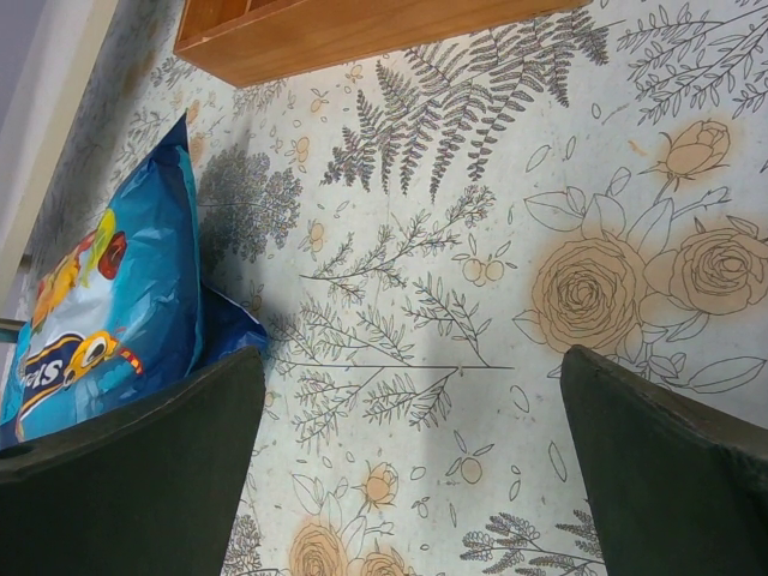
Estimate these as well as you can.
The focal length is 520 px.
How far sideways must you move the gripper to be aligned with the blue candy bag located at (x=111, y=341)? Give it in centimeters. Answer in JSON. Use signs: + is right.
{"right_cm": -15.8}

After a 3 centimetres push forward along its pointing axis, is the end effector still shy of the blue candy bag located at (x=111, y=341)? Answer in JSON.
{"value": true}

